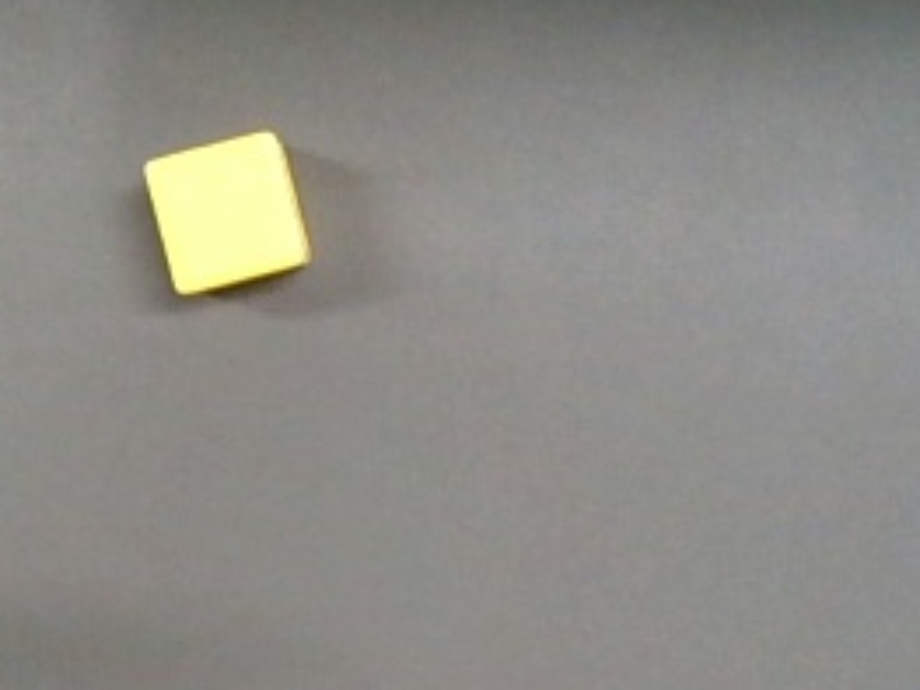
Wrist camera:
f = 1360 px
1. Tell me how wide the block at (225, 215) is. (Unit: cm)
5.6 centimetres
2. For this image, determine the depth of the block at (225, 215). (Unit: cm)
50.0 centimetres
